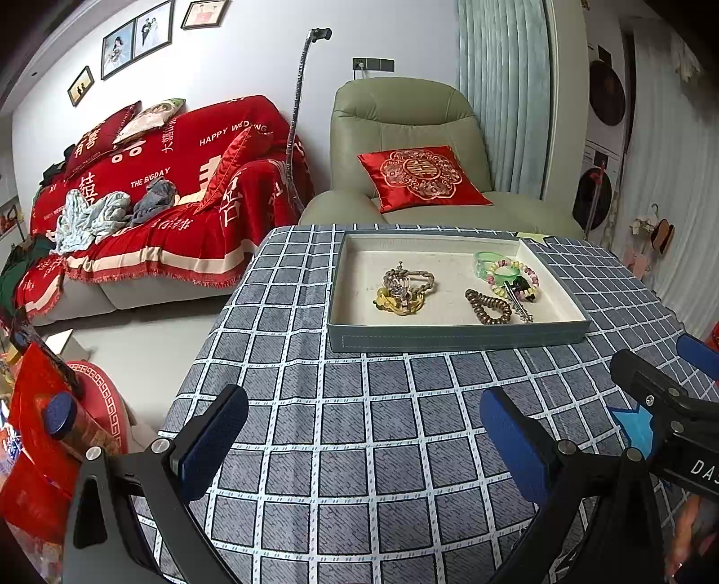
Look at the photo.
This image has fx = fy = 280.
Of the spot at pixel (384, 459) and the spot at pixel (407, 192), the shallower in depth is the spot at pixel (384, 459).
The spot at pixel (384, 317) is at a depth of 30cm.
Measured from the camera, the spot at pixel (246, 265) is 90cm away.
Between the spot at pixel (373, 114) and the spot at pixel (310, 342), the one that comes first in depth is the spot at pixel (310, 342).
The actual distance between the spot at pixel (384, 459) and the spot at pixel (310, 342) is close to 14cm.
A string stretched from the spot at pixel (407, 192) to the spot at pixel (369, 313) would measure 72cm.
